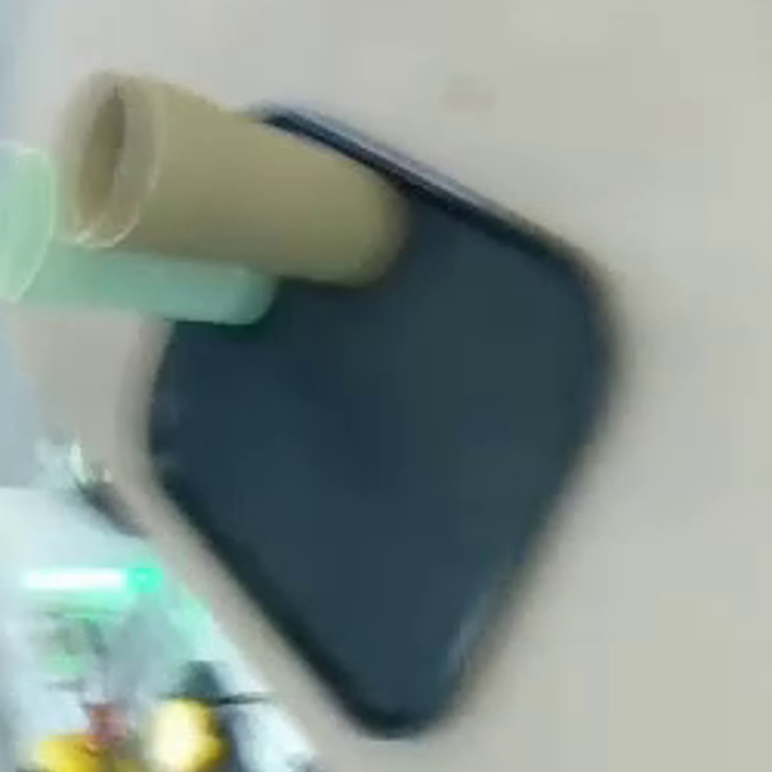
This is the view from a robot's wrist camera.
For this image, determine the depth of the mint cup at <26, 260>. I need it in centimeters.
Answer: 56.4 centimeters
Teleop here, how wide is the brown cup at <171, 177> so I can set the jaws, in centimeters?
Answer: 7.1 centimeters
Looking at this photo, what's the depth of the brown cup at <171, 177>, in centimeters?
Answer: 47.3 centimeters
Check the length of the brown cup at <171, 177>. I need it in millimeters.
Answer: 180 millimeters
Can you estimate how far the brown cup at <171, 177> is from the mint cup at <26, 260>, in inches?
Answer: 5.0 inches
